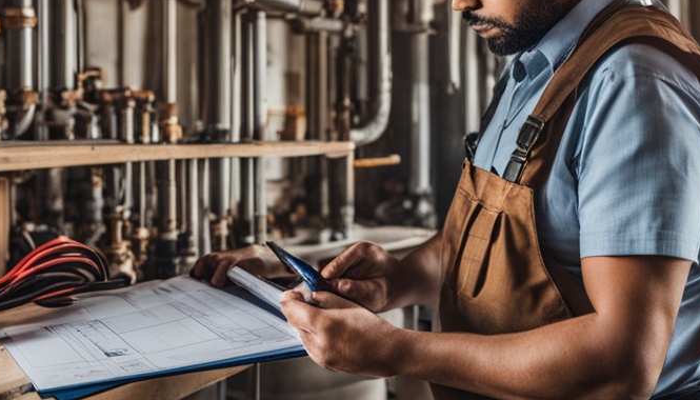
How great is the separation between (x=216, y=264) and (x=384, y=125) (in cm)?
191

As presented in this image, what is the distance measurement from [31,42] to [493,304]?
1.40 metres

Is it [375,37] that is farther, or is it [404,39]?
[404,39]

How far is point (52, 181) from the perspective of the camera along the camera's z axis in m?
1.99

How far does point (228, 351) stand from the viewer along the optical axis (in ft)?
2.70

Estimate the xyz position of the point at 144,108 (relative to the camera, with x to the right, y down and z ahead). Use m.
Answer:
(-0.50, -0.22, 1.79)

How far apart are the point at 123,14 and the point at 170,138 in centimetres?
101

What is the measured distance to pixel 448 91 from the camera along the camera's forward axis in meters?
3.03

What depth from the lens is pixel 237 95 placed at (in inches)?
89.2

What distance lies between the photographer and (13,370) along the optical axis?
92 cm

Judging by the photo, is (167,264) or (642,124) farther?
(167,264)

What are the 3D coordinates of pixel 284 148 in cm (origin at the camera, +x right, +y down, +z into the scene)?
(-18, -15, 207)

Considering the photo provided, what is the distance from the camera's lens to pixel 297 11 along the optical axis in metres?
2.34

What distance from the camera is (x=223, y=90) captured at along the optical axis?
6.85ft

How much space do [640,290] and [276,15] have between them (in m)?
1.96

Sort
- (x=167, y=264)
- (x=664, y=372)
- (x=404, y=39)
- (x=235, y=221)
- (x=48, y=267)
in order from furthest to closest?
1. (x=404, y=39)
2. (x=235, y=221)
3. (x=167, y=264)
4. (x=48, y=267)
5. (x=664, y=372)

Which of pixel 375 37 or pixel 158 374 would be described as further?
pixel 375 37

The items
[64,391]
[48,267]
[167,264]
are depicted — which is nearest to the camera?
[64,391]

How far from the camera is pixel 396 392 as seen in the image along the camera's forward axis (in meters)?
2.31

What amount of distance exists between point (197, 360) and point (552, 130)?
45 cm

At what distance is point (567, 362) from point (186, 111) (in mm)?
2505

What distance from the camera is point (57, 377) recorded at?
750mm

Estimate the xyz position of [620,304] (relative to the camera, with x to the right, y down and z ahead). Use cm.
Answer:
(25, 10, 71)
